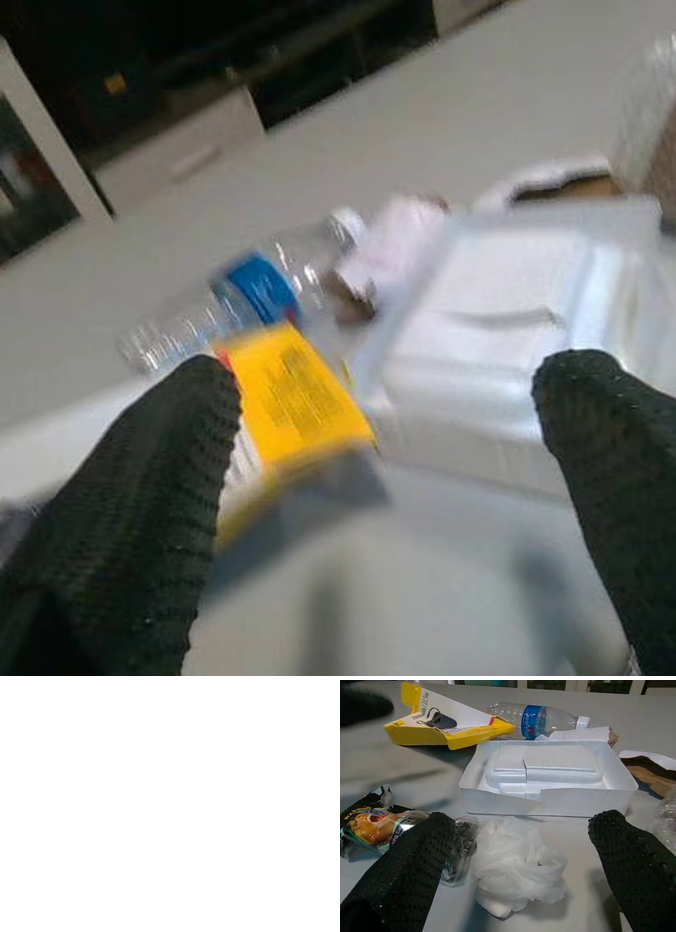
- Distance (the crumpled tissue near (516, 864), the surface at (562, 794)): 75 mm
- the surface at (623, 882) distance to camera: 75 mm
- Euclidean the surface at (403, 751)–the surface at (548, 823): 240 mm
